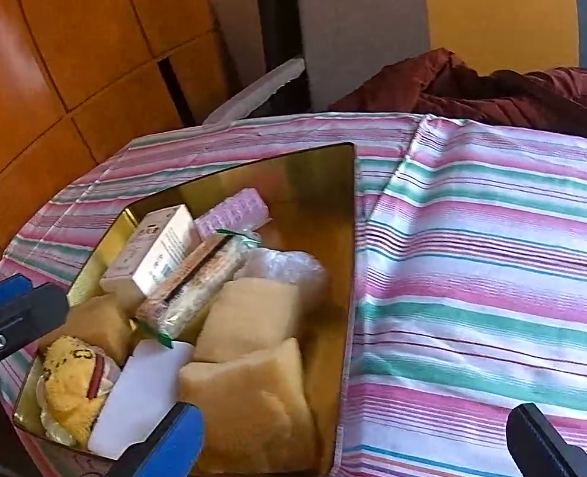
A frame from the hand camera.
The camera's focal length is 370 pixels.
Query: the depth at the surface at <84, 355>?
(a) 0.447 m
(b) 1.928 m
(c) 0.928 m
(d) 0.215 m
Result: (d)
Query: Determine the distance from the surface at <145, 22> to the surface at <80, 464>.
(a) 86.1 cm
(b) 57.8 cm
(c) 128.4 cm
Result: (c)
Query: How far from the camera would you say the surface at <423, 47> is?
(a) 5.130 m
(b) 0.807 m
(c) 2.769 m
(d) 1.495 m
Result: (b)
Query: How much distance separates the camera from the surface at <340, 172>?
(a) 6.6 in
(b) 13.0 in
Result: (b)
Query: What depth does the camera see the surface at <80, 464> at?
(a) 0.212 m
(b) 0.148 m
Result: (a)
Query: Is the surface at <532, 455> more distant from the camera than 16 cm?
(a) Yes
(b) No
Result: (b)
